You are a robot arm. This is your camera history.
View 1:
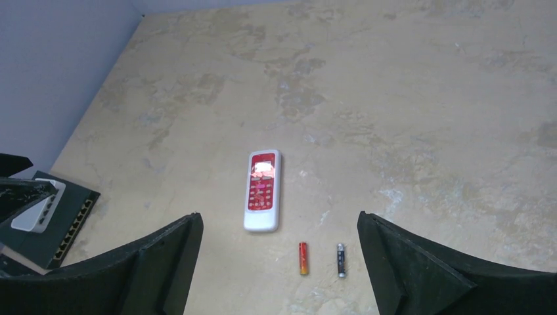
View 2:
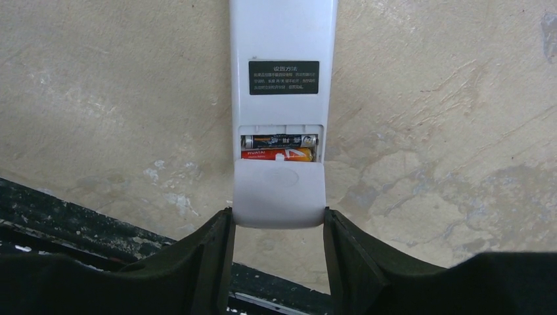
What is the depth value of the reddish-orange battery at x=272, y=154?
The reddish-orange battery at x=272, y=154 sits 167 millimetres from the camera.
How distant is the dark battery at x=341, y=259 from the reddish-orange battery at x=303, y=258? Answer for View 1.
The dark battery at x=341, y=259 lies at a distance from the reddish-orange battery at x=303, y=258 of about 51 millimetres.
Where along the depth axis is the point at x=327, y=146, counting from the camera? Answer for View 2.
The depth of the point at x=327, y=146 is 187 millimetres.
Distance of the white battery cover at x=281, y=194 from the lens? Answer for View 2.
The camera is separated from the white battery cover at x=281, y=194 by 146 millimetres.
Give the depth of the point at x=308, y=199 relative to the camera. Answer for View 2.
The distance between the camera and the point at x=308, y=199 comes out to 147 millimetres.
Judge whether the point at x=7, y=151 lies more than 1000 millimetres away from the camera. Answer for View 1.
no
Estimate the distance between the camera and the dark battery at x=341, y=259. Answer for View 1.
The depth of the dark battery at x=341, y=259 is 377 millimetres.
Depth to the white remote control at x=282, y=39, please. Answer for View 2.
The distance between the camera and the white remote control at x=282, y=39 comes out to 142 millimetres.
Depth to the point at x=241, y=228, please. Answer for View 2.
In camera coordinates, the point at x=241, y=228 has a depth of 198 millimetres.
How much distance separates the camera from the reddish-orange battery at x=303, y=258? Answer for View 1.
Relative to the camera, the reddish-orange battery at x=303, y=258 sits at a depth of 393 millimetres.
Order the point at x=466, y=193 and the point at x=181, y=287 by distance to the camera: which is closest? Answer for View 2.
Measured from the camera, the closer of the point at x=466, y=193 and the point at x=181, y=287 is the point at x=181, y=287.
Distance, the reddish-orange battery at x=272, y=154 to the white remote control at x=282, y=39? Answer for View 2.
The distance of the reddish-orange battery at x=272, y=154 from the white remote control at x=282, y=39 is about 62 millimetres.
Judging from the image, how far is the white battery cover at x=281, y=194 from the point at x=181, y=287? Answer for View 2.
The estimated distance from the point at x=181, y=287 to the white battery cover at x=281, y=194 is 85 millimetres.
